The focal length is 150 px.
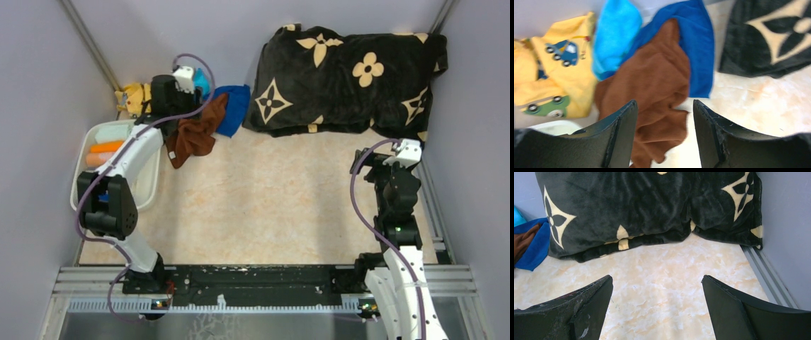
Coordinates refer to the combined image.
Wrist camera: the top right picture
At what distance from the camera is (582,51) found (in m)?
0.353

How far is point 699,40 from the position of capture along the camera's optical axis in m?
0.357

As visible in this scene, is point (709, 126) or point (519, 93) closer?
point (709, 126)

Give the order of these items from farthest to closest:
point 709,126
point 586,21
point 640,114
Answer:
point 586,21, point 640,114, point 709,126

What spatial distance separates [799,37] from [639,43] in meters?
0.288

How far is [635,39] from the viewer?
339 millimetres

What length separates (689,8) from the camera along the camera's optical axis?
1.237ft

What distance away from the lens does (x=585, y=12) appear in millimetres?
367

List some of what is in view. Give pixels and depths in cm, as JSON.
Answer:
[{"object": "blue towel", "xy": [699, 42], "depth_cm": 35.6}, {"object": "brown towel", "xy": [654, 77], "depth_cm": 27.4}]

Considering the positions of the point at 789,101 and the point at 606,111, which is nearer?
the point at 606,111

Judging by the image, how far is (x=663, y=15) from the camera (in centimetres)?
36.9

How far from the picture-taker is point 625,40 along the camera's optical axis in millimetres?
340

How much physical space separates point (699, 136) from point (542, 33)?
1.527ft

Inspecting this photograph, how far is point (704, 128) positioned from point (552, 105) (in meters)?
0.355

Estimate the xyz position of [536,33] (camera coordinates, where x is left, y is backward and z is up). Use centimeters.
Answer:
(32.6, -38.0, 13.0)

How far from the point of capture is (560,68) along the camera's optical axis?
0.351 metres

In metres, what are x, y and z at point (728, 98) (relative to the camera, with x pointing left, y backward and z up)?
(-0.142, -0.336, -0.032)

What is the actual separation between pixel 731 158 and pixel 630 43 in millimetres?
324
